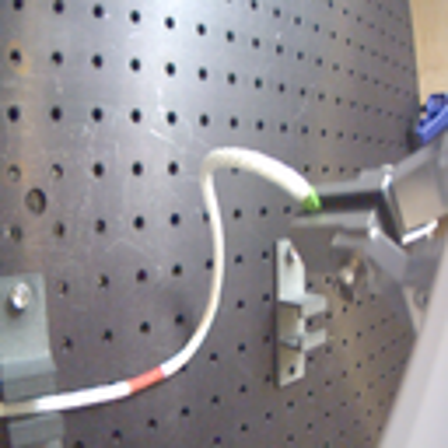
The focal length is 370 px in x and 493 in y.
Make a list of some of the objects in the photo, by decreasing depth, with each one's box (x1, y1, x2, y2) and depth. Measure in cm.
1. blue plastic object: [416, 94, 448, 144]; 39.1 cm
2. metal bracket: [276, 238, 326, 388]; 26.8 cm
3. metal bracket: [0, 273, 63, 448]; 16.6 cm

